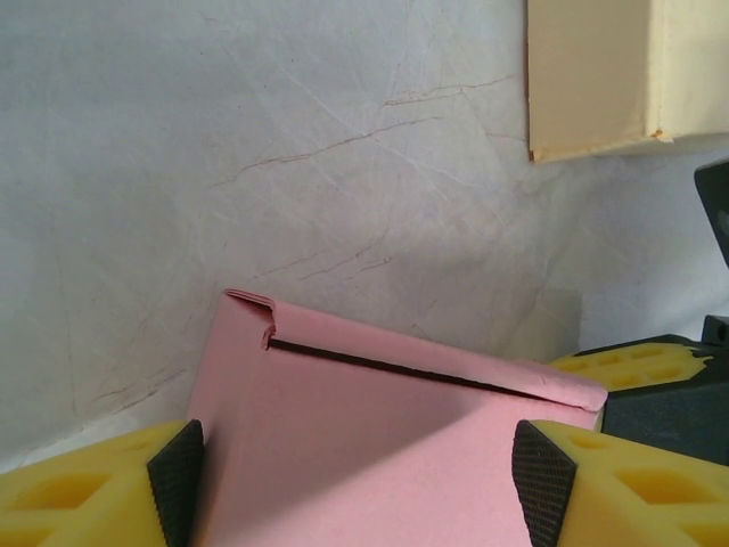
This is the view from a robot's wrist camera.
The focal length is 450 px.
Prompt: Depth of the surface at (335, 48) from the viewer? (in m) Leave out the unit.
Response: 0.118

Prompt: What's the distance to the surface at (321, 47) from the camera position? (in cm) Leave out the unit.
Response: 11.6

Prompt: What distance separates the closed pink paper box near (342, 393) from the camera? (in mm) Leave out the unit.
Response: 93

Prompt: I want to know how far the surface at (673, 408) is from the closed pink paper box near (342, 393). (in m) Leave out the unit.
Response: 0.108

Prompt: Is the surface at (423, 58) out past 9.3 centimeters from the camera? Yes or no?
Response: Yes

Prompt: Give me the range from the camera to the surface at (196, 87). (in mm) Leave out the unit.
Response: 103

